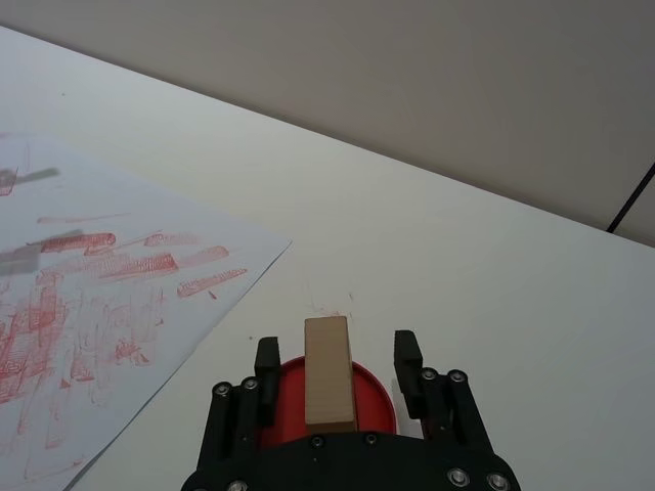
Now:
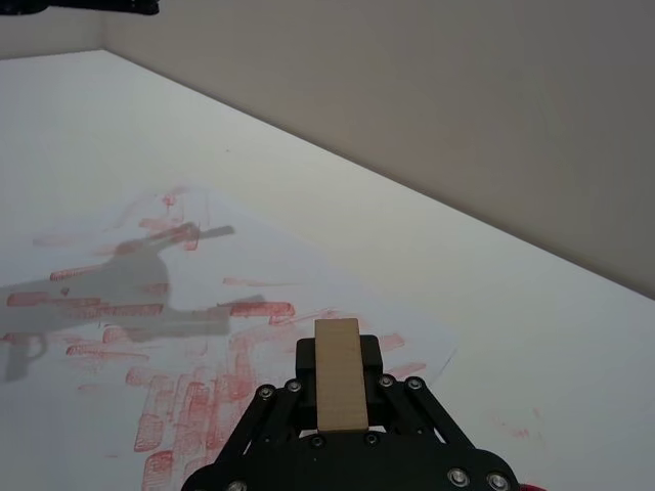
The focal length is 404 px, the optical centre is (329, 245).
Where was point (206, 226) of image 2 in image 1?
[25, 171]
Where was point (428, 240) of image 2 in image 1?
[271, 159]
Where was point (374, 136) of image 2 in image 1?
[220, 64]
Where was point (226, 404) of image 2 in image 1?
[24, 335]
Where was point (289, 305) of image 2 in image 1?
[110, 235]
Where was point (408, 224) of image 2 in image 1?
[254, 146]
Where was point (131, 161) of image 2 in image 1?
out of view
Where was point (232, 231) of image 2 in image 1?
[56, 173]
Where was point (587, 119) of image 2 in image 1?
[404, 15]
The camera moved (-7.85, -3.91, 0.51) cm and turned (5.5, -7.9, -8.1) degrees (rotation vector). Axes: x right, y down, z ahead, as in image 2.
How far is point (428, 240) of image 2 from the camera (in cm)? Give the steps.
Same point in image 1: (271, 159)
Lens distortion: small
Without the rotation = (271, 159) rotated by (-5.5, 7.9, 8.1) degrees = (337, 196)
Shift in x = 337 − 428 = -91 px
Pixels from centre = 337 − 329 = 8 px
Depth = (focal length × move right − pixels from centre × move ahead) ÷ shift = (404 × (-7.85) − 8 × 0.51) ÷ (-91) = (-3171.4 − 4.08) ÷ (-91) = -3175.48 ÷ (-91) = 34.9 cm
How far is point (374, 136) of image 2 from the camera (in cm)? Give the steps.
Same point in image 1: (220, 64)
Lens distortion: small
Without the rotation = (220, 64) rotated by (-5.5, 7.9, 8.1) degrees = (303, 103)
Shift in x = 303 − 374 = -71 px
Pixels from centre = 303 − 329 = -26 px
Depth = (focal length × move right − pixels from centre × move ahead) ÷ shift = (404 × (-7.85) − (-26) × 0.51) ÷ (-71) = (-3171.4 − (-13.26)) ÷ (-71) = -3158.14 ÷ (-71) = 44.5 cm
